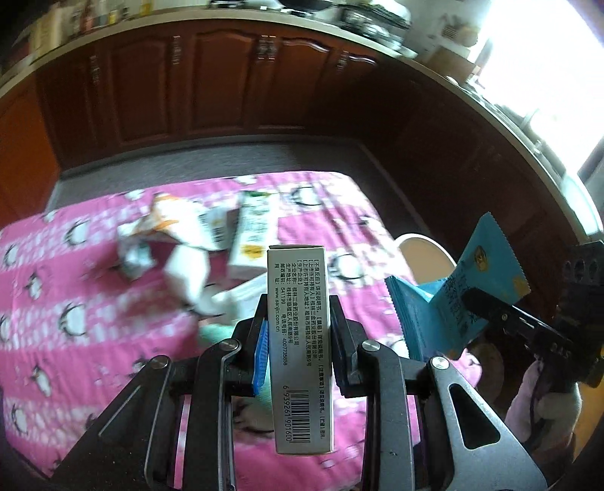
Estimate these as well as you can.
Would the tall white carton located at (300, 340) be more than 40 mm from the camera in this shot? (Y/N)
Y
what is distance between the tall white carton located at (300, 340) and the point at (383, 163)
About 1536 mm, straight-line.
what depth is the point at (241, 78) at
About 886 mm.
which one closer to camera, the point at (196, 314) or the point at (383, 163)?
Looks like the point at (196, 314).
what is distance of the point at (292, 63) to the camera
Estimated at 898 mm.
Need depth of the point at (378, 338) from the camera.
I'd say 273 mm.
